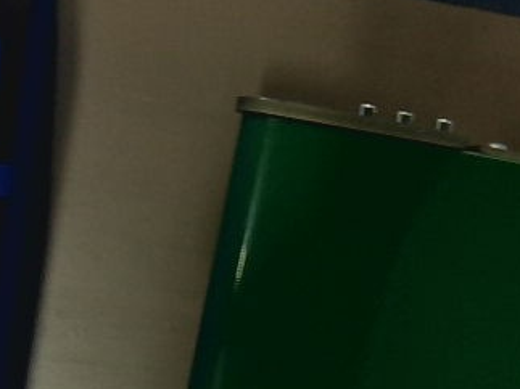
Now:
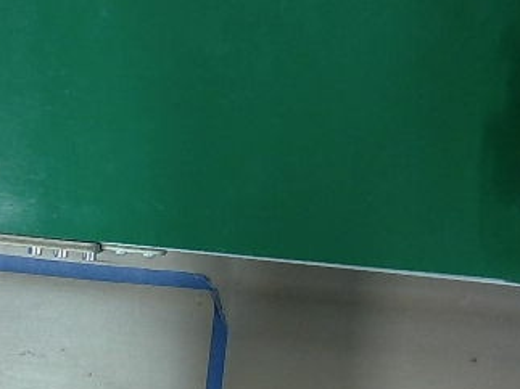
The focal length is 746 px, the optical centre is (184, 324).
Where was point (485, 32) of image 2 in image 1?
out of view
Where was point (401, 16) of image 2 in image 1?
out of view
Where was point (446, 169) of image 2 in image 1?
out of view
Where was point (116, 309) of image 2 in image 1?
out of view
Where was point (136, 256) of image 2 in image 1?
out of view
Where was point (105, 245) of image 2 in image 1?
out of view
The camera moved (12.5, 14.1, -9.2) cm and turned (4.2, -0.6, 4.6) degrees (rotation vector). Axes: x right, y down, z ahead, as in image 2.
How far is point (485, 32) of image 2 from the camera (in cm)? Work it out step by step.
Match in image 1: out of view, so can't triangulate
Depth ≈ 37.5 cm
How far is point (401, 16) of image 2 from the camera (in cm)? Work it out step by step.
Match in image 1: out of view, so can't triangulate
Depth ≈ 37.2 cm
